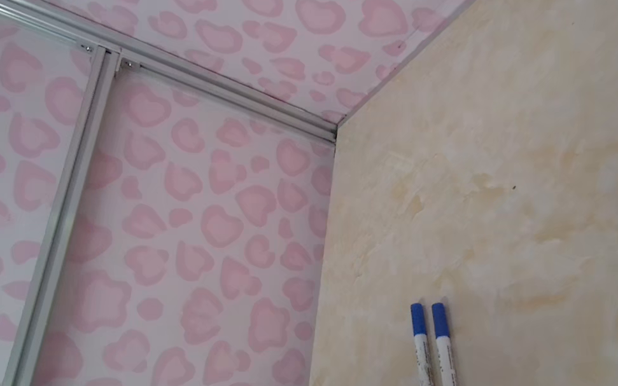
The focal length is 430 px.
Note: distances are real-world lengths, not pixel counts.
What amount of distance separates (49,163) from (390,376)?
58.7 cm

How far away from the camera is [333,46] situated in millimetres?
706

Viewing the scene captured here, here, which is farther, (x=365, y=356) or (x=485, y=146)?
(x=365, y=356)

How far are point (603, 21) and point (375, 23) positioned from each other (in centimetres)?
35.1

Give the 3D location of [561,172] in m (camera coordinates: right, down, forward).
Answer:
(0.212, -0.016, 0.337)

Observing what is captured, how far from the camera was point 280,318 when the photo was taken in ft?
2.569

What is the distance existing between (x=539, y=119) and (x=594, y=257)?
0.138 meters

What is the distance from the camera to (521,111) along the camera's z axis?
40.0 centimetres

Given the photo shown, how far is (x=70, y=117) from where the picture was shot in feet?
2.441

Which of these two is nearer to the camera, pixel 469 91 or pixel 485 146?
pixel 485 146

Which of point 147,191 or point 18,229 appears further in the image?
point 147,191

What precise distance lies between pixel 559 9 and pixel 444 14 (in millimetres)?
227

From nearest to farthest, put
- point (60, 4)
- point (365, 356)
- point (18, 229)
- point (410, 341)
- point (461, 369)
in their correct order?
point (461, 369) < point (410, 341) < point (365, 356) < point (18, 229) < point (60, 4)

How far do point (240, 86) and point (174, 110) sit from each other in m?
0.123

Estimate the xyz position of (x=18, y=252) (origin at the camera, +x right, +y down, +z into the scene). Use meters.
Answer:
(-0.407, 0.085, 0.668)

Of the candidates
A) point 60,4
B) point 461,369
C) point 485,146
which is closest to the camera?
point 461,369

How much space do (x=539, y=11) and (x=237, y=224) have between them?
566 millimetres

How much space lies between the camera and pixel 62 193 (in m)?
0.685

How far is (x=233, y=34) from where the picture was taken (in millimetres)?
731

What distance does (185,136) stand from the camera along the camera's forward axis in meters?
0.808

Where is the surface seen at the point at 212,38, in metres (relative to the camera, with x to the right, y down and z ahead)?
(-0.146, -0.225, 0.749)

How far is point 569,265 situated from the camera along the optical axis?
304 mm

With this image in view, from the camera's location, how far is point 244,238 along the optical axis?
0.798m
